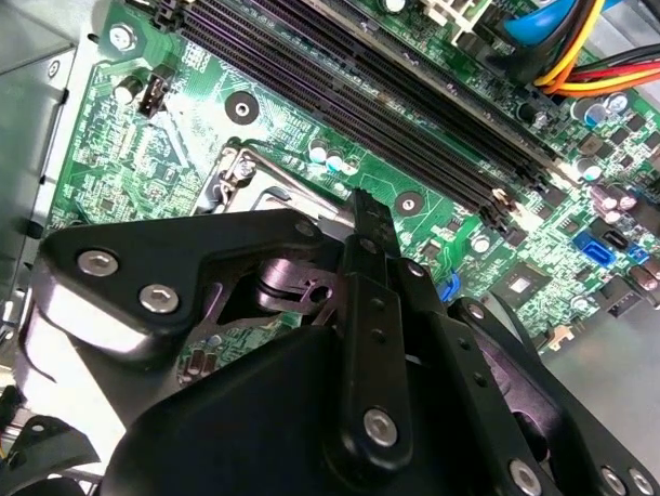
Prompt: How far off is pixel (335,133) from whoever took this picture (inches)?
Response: 6.3

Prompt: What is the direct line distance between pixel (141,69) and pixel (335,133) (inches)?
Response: 2.8

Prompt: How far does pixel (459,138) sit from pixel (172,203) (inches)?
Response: 4.5

